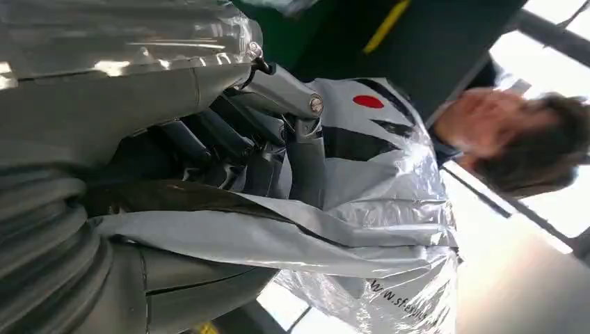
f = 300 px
Operator: Distance of the spot at (x=472, y=269) from the lens?
Robot: 1.97 m
Operator: how far between the spot at (x=498, y=223) and the spot at (x=472, y=269)
Robot: 0.35 m
Operator: how about the spot at (x=544, y=273), is it farther than 1 m from the camera
Robot: yes
Operator: how far away is the spot at (x=544, y=273) from the spot at (x=472, y=211)
Robot: 0.52 m
